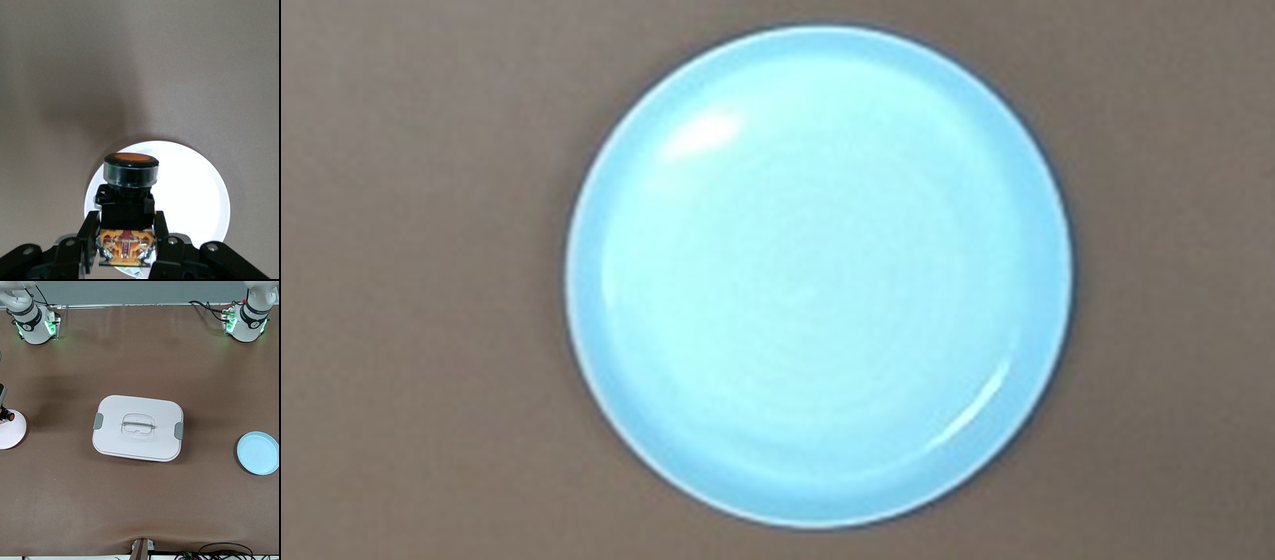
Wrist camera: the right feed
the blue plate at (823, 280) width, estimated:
189 mm
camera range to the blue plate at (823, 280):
576 mm
